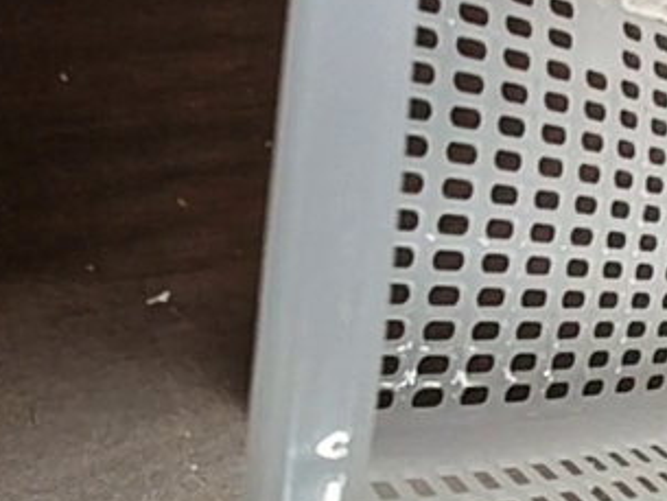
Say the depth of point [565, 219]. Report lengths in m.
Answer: Roughly 0.21 metres.
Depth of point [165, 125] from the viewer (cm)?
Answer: Roughly 17 centimetres from the viewpoint.
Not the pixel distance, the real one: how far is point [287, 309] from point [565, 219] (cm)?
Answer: Roughly 16 centimetres.
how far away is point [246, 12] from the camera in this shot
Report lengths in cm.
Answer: 17 centimetres, roughly.
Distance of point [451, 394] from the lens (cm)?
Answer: 20 centimetres from the camera.
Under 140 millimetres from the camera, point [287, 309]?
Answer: yes
